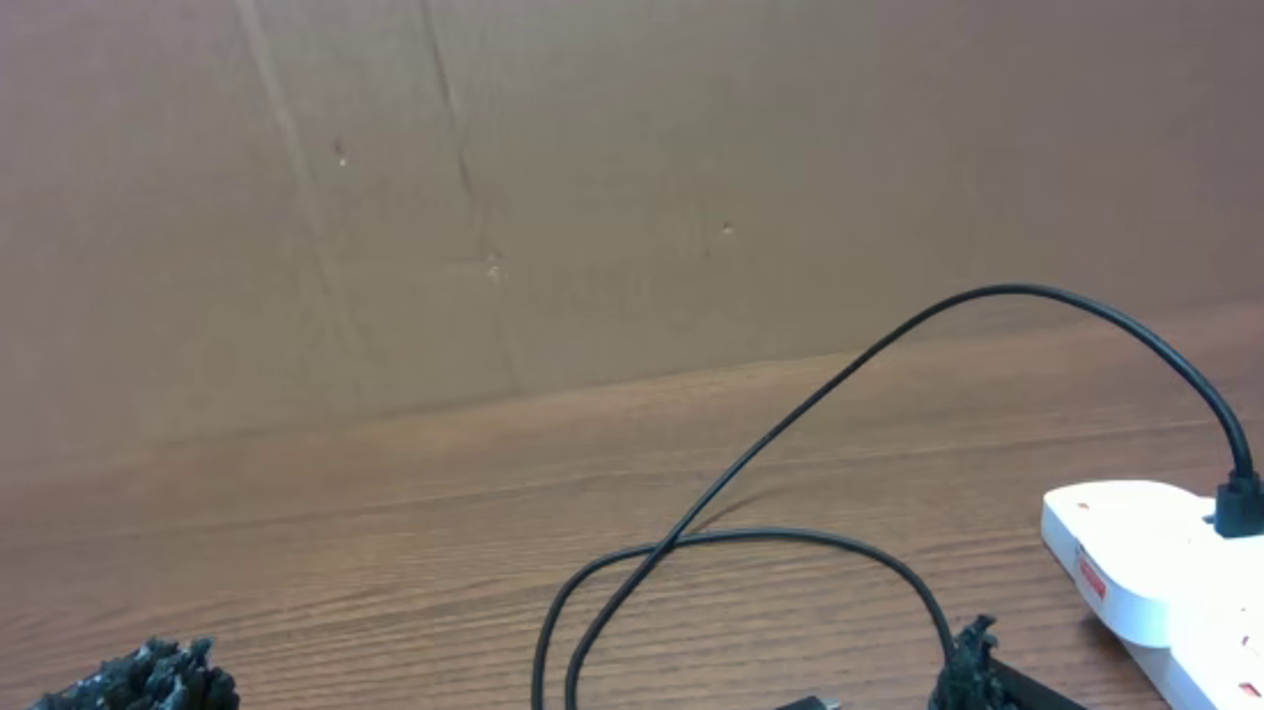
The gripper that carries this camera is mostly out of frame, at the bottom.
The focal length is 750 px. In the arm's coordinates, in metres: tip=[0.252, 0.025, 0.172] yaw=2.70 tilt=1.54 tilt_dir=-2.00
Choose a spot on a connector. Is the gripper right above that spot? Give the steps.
Connector: pixel (1242, 497)
Spot straight below the gripper: below the image
Gap right in the image ~ 0.212 m
Gap up in the image ~ 0.150 m
Image right, in the arm's axes = (cos(yaw), sin(yaw)) = (cos(2.70), sin(2.70)) = (-0.904, 0.427)
Image up, in the arm's axes = (-sin(yaw), cos(yaw)) = (-0.427, -0.904)
Move = gap right * image right + gap up * image up = 0.212 * (-0.904, 0.427) + 0.150 * (-0.427, -0.904) = (-0.256, -0.045) m
New position = tip + move = (0.252, 0.025) + (-0.256, -0.045) = (-0.004, -0.020) m
Distance to move = sqrt((-0.256)**2 + (-0.045)**2) = 0.260 m
Lined up (within 0.02 m)? 0.260 >= 0.02, so no
